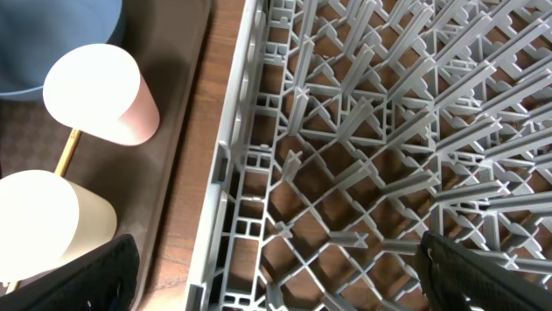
Depth reading at pixel (148,185)? 291 millimeters
Which would the camera see as farther away: pixel (66,209) or pixel (106,146)? pixel (106,146)
the depth at pixel (156,72)? 329 millimeters
Going by depth from the camera, is pixel (13,110) the nearer one relative to pixel (363,170)? Return a boolean. false
Can you tell how far pixel (103,187) is from the camera? 289 millimeters
Estimate the distance that separates pixel (13,110) and pixel (103,187). 141 millimeters
